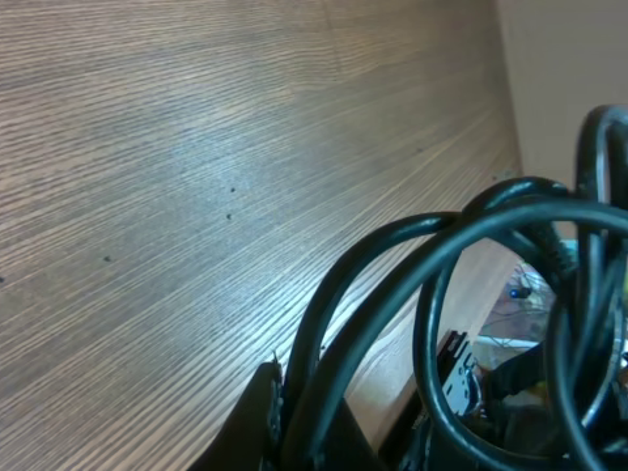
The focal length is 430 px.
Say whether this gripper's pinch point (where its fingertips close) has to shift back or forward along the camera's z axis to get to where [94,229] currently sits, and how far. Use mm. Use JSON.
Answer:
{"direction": "forward", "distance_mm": 130}

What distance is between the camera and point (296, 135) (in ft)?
1.128

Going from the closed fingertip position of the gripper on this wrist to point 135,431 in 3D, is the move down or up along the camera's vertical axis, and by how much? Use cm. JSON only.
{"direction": "down", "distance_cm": 8.0}

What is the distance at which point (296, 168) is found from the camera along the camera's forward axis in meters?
0.343

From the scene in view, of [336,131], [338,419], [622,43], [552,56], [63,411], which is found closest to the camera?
[338,419]

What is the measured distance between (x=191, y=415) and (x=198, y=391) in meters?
0.015

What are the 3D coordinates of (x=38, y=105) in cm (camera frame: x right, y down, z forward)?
(-13.8, -6.5, 20.5)

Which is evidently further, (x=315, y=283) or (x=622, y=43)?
(x=622, y=43)

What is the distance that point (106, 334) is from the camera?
22.9 cm

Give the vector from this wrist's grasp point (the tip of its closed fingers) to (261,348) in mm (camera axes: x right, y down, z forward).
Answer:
(-35, 50, 219)

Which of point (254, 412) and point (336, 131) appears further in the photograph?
point (336, 131)

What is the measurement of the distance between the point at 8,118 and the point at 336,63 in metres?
0.271

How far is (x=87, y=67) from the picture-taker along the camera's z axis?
222 mm

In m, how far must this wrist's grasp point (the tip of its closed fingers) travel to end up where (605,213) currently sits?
0.085

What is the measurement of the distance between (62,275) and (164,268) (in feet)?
0.190

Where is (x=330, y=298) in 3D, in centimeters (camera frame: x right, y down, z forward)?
(0.4, 1.5, 10.1)

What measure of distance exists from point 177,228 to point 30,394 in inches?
4.59

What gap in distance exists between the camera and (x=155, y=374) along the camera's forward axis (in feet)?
0.823

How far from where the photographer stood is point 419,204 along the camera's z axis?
497mm

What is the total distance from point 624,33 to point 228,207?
2.177ft

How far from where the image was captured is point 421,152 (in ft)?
1.647

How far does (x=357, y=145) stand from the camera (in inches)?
16.04

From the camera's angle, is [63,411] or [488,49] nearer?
[63,411]

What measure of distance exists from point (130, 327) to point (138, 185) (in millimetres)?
83

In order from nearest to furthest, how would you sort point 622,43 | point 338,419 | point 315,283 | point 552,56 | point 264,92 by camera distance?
point 338,419
point 264,92
point 315,283
point 622,43
point 552,56

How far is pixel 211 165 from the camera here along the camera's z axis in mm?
282

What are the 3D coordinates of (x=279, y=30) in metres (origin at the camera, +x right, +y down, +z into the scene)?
(-0.027, -0.160, 0.331)
